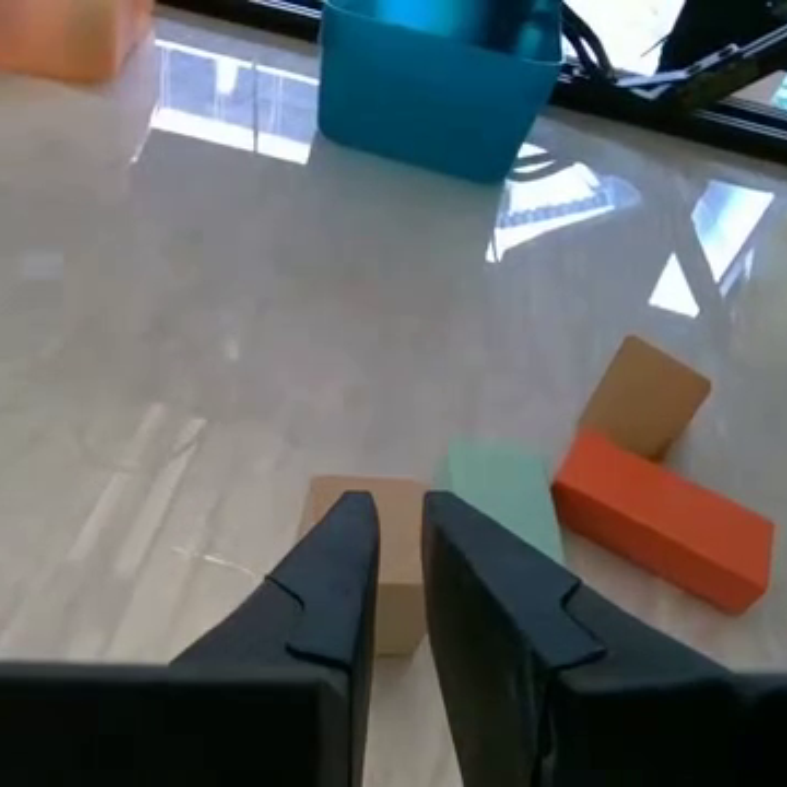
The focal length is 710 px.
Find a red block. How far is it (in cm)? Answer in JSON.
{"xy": [661, 521], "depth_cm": 19.5}
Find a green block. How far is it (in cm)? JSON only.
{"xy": [495, 473], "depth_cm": 19.7}
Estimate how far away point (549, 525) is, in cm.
18.6
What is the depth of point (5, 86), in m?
0.37
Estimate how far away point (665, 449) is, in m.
0.22
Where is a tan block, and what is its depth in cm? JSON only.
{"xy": [650, 392], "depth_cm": 21.6}
